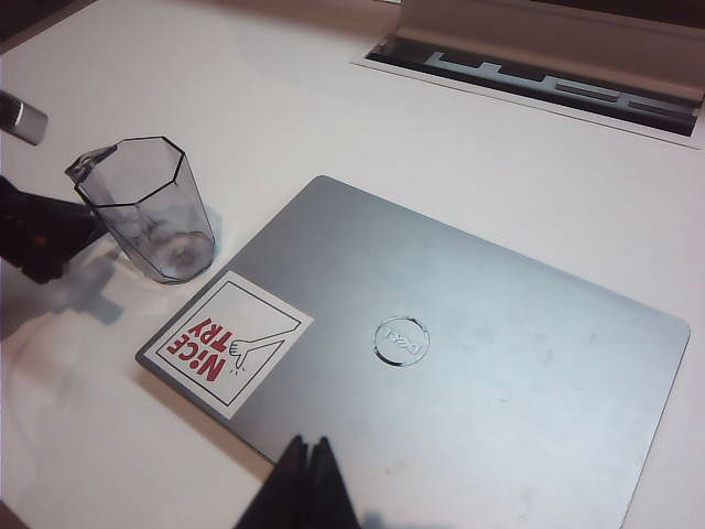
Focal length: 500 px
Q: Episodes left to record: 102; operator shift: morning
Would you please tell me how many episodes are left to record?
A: There are 102 episodes left to record.
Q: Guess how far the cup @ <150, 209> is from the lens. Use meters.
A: 0.362
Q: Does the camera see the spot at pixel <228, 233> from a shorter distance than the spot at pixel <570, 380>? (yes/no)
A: no
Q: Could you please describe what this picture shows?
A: A closed silver Dell laptop with a sticker on its lid lies on a white table beside a clear, angular cup.
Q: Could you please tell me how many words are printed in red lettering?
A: There are two words in red lettering.
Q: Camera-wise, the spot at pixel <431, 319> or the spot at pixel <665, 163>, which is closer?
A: spot at pixel <431, 319>
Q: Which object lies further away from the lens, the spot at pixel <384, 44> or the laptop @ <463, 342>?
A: spot at pixel <384, 44>
